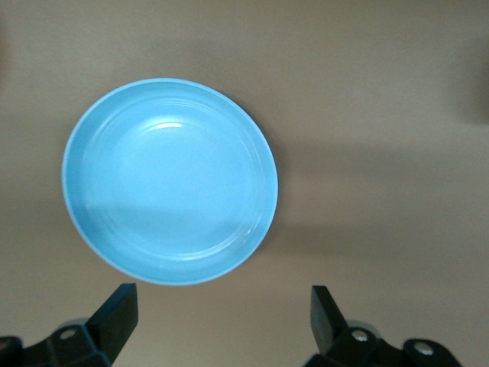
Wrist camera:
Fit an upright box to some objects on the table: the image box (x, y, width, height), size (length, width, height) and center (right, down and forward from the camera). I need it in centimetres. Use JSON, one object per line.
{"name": "blue plate", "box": [62, 79, 215, 206], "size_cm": [19.4, 19.4, 2.0], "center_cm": [-7.0, 0.4, 28.8]}

